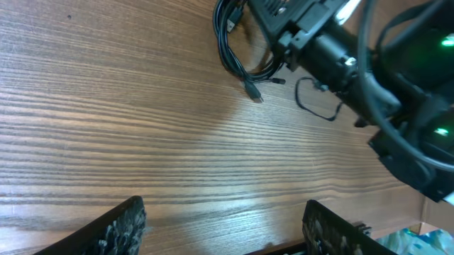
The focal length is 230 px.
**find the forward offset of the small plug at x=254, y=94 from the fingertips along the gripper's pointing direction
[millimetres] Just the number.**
248

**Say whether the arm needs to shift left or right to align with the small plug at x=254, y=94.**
right

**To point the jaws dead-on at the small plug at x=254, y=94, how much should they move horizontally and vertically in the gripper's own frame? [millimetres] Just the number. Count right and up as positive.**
[38, -31]

